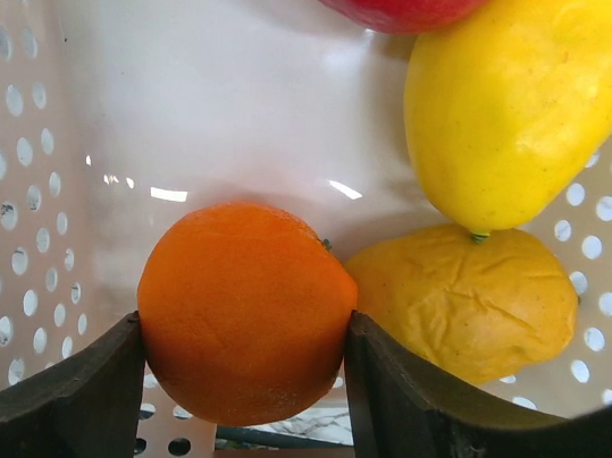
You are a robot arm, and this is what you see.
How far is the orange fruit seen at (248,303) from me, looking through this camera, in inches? Roughly 4.8 inches from the viewpoint.
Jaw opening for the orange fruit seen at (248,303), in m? Approximately 0.062 meters.
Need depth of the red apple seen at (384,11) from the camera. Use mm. Approximately 109 millimeters.
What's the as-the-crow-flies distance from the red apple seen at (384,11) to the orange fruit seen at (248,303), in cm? approx 8.1 centimeters
